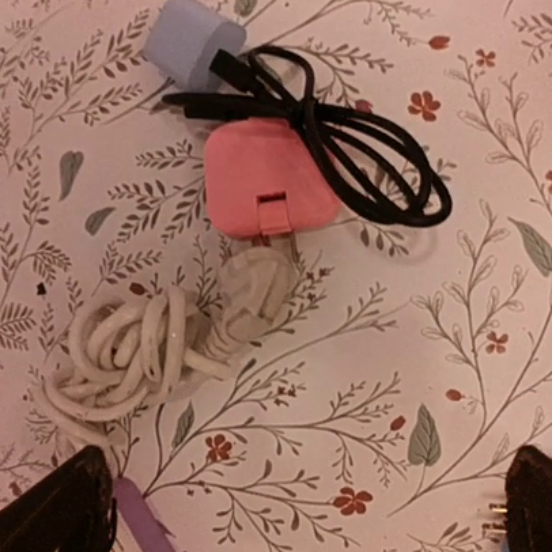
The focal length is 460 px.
which way does the lavender adapter at (191,37) move in the image to get to the pink plug at (264,196), up or down?
1. down
2. up
1
Spatially speaking, is the gripper on the right-hand side of the lavender adapter at (191,37)?
1. No
2. Yes
2
From the pink plug at (264,196), is the gripper toward the right or left edge of the image?
1. left
2. right
2
Would the fingertips overshoot the level of the lavender adapter at (191,37) were the gripper moved 30 cm forward along its axis?
1. No
2. Yes
2
